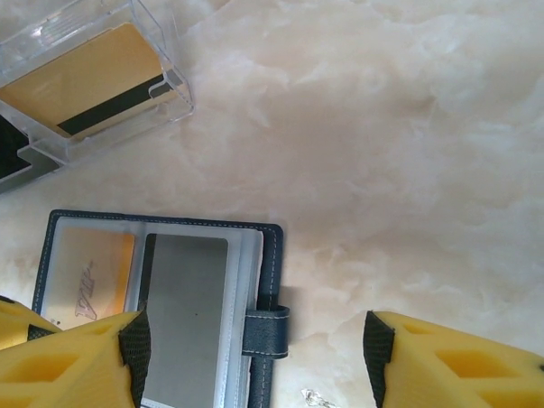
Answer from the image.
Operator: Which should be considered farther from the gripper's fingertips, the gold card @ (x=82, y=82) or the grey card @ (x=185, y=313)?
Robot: the gold card
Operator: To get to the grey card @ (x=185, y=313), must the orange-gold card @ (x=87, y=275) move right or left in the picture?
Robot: right
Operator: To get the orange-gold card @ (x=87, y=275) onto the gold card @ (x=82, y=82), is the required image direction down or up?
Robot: up
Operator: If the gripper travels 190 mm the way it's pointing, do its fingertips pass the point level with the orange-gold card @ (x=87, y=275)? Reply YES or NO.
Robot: YES
